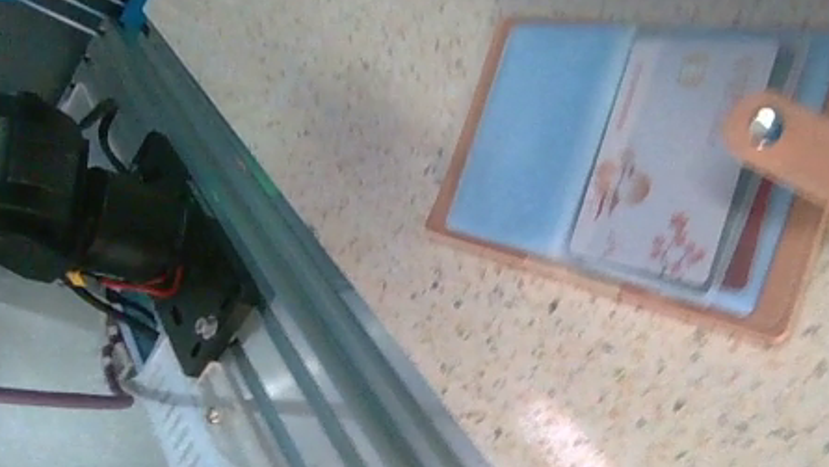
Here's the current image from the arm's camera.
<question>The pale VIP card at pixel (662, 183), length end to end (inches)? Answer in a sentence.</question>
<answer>Measured end to end, the pale VIP card at pixel (662, 183) is approximately 3.5 in.</answer>
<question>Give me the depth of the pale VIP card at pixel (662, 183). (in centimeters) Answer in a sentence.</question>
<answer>The z-distance from the camera to the pale VIP card at pixel (662, 183) is 25.5 cm.</answer>
